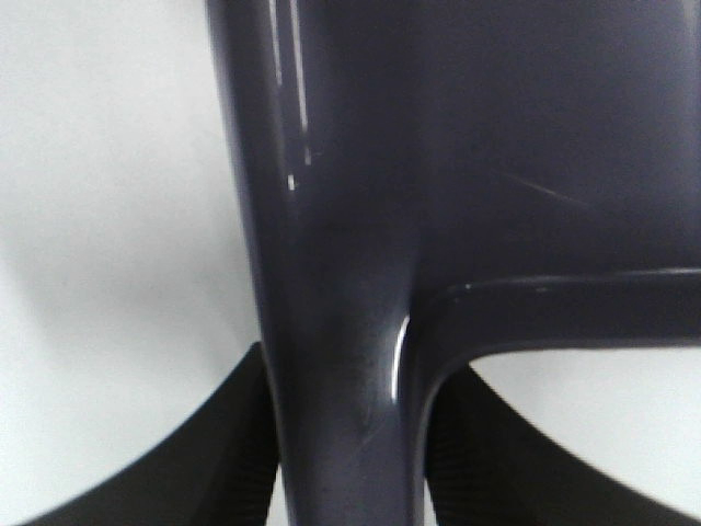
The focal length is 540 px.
Calculate the distance from the shiny handle at pixel 340,384 to the spot at 318,499. around 3.4 centimetres
How much farther off is the spot at 318,499 than the spot at 344,101? around 2.4 centimetres
Please report the distance between the lens and the shiny handle at pixel 340,384. around 14.2 centimetres
I'm wondering how far the spot at 323,392 is from the spot at 289,393. around 0.9 centimetres
Can you tell how far the spot at 392,315 is from the camera? around 13.9 centimetres
what is distance between the spot at 344,101 and the spot at 624,113 around 6.3 centimetres
the depth at the spot at 348,148? around 12.7 centimetres
camera to the spot at 323,392 distance pls around 14.2 centimetres
